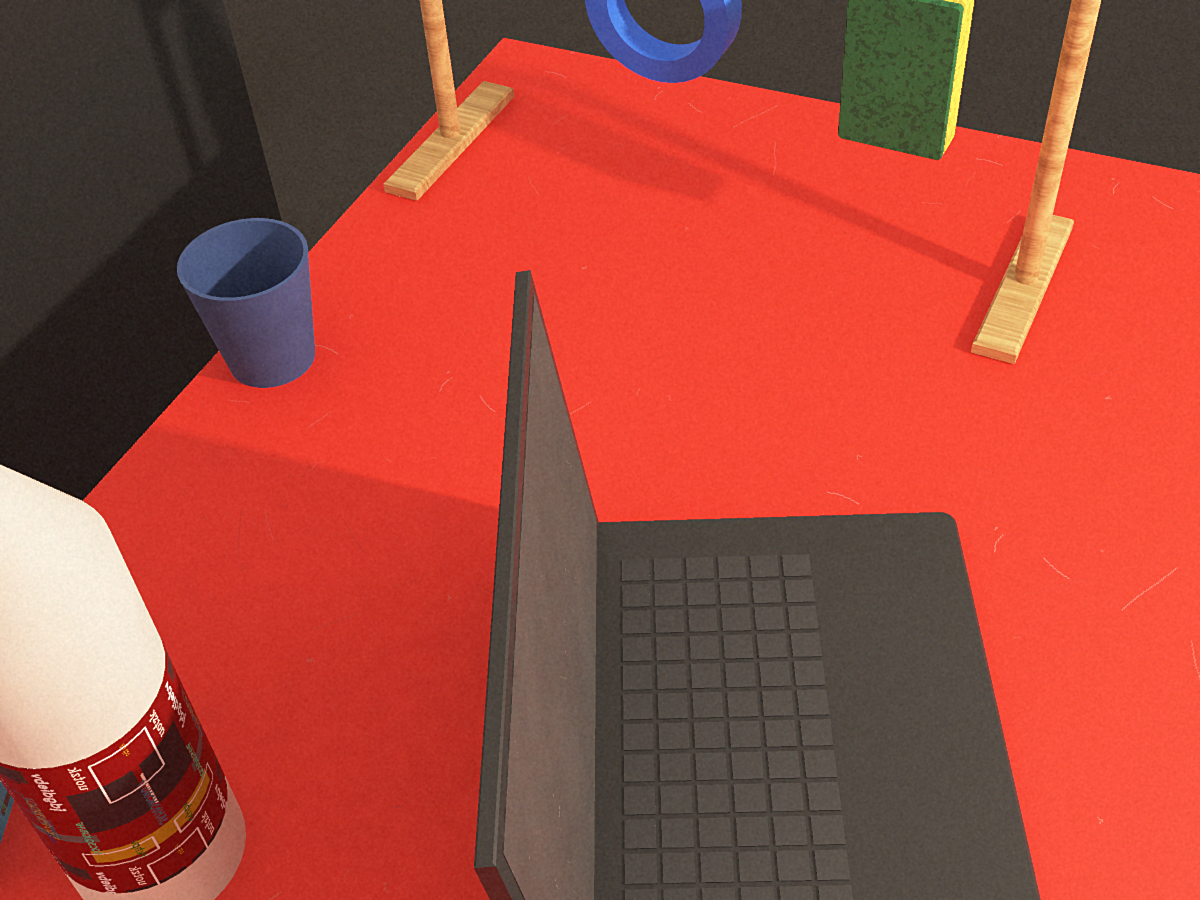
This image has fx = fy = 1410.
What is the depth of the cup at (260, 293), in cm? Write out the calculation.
Actual size: about 11.4 cm
Opposite edges: (222, 224), (304, 372)
Apparent size = sqrt((304 - 222)^2 + (372 - 224)^2) = 169 px
Distance = focal length * actual size / apparent size = 1410 * 11.4 / 169 = 95.1 cm
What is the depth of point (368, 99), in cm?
251.5
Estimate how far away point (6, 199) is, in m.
1.218
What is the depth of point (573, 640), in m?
0.715
